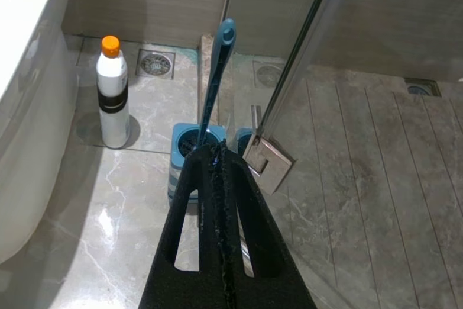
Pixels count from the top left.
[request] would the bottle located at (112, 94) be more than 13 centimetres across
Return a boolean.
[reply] false
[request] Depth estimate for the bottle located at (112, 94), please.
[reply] Its depth is about 29.9 inches.
